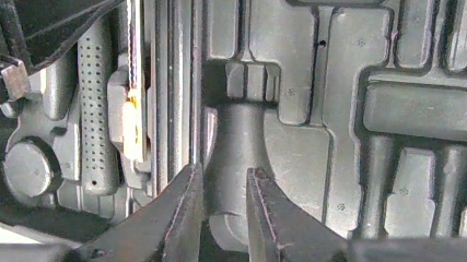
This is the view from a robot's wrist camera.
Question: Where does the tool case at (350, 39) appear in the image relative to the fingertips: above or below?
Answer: above

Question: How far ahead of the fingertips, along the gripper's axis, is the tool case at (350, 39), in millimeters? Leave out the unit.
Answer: 57

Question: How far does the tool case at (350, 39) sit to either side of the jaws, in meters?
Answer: right: 0.052

